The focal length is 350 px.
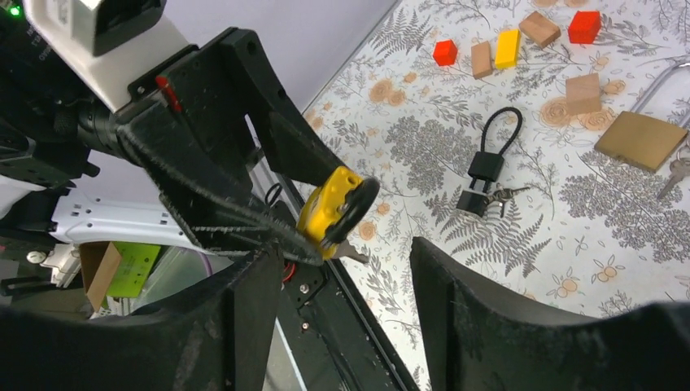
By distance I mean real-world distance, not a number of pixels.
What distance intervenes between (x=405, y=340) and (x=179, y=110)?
0.362m

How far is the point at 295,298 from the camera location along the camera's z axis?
21.45 inches

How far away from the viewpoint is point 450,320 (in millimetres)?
89

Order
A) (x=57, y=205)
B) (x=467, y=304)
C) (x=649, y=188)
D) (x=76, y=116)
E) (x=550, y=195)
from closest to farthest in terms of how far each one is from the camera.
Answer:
1. (x=467, y=304)
2. (x=76, y=116)
3. (x=649, y=188)
4. (x=550, y=195)
5. (x=57, y=205)

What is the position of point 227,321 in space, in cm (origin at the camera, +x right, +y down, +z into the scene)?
(-2.8, 2.8, 8.1)

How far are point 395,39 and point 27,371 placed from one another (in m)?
0.662

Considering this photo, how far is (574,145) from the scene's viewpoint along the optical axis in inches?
15.14

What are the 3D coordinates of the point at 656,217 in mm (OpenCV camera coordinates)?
(285, 17, 322)

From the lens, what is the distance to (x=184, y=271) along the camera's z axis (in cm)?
77.9

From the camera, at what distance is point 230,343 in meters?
0.083

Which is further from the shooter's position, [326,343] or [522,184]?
[326,343]

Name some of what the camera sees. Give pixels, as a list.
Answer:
- black cable lock (486, 169)

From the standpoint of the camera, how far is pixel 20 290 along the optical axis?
63.61 inches

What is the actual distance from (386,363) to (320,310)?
0.418 ft

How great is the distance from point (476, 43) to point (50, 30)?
0.498m

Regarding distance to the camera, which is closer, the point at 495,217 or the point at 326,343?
the point at 495,217

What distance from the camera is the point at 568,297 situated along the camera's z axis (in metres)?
0.343

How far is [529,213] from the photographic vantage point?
39.0 centimetres
